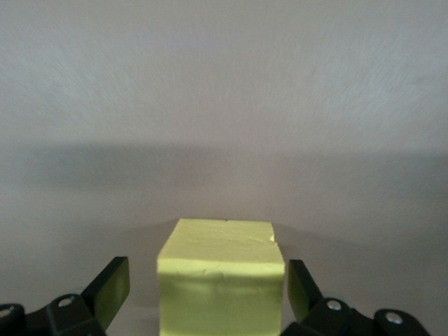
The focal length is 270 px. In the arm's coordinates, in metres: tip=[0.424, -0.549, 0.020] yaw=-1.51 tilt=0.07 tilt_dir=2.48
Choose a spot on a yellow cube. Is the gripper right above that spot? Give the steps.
Yellow cube: at (221, 277)
Where the gripper would land: (209, 273)
Offset right in the image: about 0.010 m
Offset up in the image: about 0.014 m
Image right, in the arm's axes = (cos(yaw), sin(yaw)) = (cos(-1.51), sin(-1.51)) = (0.061, -0.998)
Image up, in the arm's axes = (-sin(yaw), cos(yaw)) = (0.998, 0.061)
Move = offset right * image right + offset up * image up = 0.010 * (0.061, -0.998) + 0.014 * (0.998, 0.061) = (0.015, -0.009) m
Goal = tip + move = (0.424, -0.549) + (0.015, -0.009) = (0.439, -0.558) m
Length of the move = sqrt(0.015^2 + (-0.009)^2) = 0.017 m
Lined up (within 0.02 m)? 0.017 < 0.02, so yes
